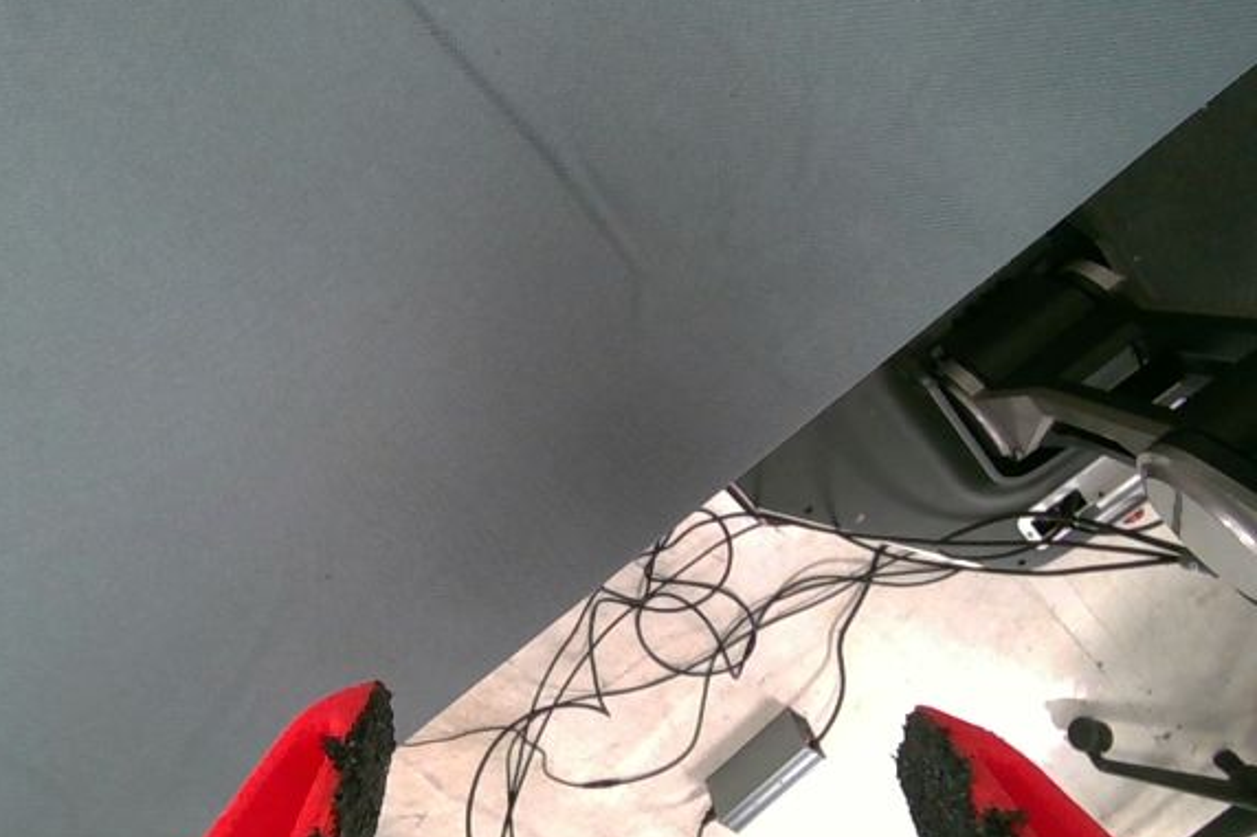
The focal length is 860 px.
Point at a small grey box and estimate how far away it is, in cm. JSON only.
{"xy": [770, 763], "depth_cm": 143.4}
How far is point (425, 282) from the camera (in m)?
0.22
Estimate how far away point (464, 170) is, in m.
0.21
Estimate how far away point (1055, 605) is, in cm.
142.3
